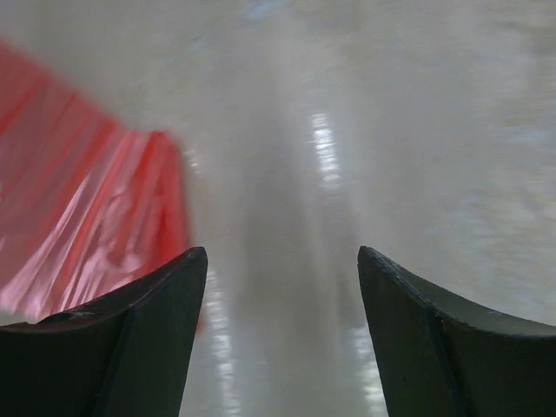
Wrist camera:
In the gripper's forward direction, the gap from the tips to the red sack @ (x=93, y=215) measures 5.0 centimetres.
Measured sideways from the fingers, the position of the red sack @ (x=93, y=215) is 11.6 centimetres left.
